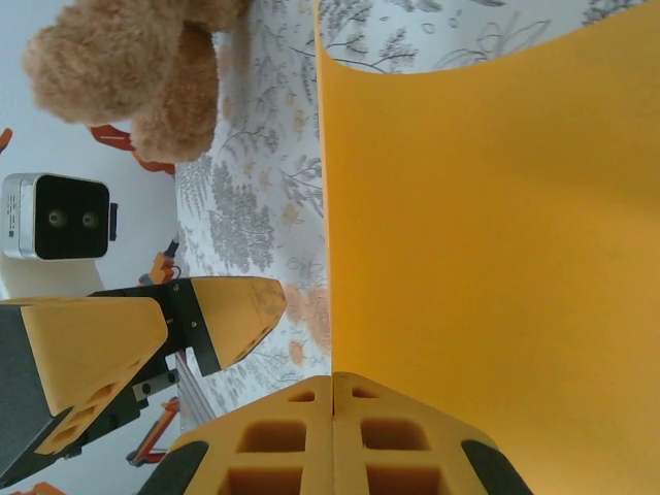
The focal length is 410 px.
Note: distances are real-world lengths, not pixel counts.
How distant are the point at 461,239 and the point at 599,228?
1.90 inches

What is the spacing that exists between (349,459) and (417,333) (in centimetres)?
12.7

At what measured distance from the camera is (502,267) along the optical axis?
14.9 cm

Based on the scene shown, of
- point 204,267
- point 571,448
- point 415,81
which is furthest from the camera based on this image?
point 204,267

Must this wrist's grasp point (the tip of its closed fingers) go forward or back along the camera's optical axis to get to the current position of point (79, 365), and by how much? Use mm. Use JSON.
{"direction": "forward", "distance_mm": 32}

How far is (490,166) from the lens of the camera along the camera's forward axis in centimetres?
14.5

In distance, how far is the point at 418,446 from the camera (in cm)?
7.0

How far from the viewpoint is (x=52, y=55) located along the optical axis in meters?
0.209

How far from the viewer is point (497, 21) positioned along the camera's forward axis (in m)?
0.143

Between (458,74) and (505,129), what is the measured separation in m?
0.030

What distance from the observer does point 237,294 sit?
0.239 m

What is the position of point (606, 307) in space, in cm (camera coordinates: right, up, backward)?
(8.5, -1.9, -12.4)

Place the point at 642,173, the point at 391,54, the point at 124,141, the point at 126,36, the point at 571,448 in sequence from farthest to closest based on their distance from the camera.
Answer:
the point at 124,141 → the point at 126,36 → the point at 391,54 → the point at 571,448 → the point at 642,173

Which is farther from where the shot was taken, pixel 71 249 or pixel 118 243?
pixel 118 243

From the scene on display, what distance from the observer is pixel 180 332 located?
0.250 m

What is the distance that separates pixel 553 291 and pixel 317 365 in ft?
0.603

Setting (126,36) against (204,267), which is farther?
(204,267)

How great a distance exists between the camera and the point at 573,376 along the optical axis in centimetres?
13.5

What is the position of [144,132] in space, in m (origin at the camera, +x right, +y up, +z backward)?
(-0.140, 0.086, -0.303)

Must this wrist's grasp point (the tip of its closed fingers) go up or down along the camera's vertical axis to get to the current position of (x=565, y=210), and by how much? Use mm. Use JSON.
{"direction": "up", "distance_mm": 46}

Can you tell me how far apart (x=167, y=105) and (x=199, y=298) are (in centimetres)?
14.8

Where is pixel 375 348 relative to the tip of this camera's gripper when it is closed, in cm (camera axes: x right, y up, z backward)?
(2.1, -1.4, -9.9)

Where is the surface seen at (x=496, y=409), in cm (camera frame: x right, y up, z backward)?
(6.6, -6.5, -16.0)

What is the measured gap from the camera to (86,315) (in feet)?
0.426

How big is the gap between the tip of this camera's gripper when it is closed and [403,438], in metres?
0.024

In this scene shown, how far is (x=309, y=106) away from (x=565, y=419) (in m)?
0.207

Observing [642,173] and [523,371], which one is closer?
[642,173]
